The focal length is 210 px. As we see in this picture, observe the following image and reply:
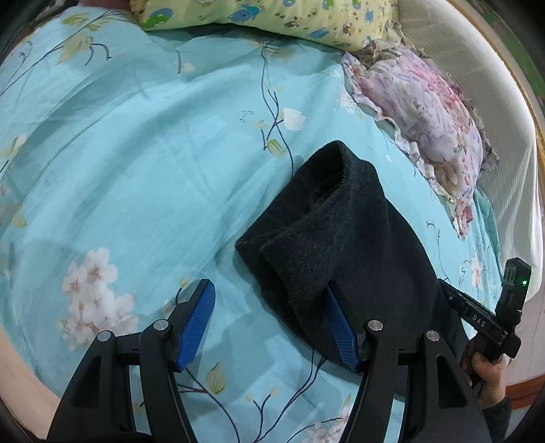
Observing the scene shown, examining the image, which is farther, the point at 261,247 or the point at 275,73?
the point at 275,73

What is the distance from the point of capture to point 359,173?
138 mm

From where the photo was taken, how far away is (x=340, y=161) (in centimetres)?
14.1

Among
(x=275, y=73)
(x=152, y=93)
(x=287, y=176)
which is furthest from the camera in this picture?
(x=275, y=73)

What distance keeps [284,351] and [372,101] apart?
37.4 centimetres

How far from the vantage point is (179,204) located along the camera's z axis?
0.380ft

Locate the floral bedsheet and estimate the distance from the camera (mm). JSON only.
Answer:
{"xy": [136, 170], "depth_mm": 106}

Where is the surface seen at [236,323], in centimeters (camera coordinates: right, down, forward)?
(-1.8, 5.4, 11.1)

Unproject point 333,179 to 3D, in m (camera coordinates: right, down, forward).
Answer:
(0.048, -0.037, 0.146)

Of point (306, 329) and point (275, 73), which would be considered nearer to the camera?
point (306, 329)

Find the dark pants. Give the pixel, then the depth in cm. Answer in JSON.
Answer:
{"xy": [344, 239], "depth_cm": 12.5}

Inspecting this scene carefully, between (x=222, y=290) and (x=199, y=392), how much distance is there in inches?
2.52

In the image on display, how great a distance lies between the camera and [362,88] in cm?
27.1

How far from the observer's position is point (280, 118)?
0.569ft

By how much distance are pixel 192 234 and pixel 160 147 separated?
0.061 m

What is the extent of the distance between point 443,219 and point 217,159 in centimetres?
39.5

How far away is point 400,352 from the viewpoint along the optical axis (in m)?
0.060

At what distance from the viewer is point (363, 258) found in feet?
0.457

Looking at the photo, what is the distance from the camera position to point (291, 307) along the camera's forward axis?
0.391 feet
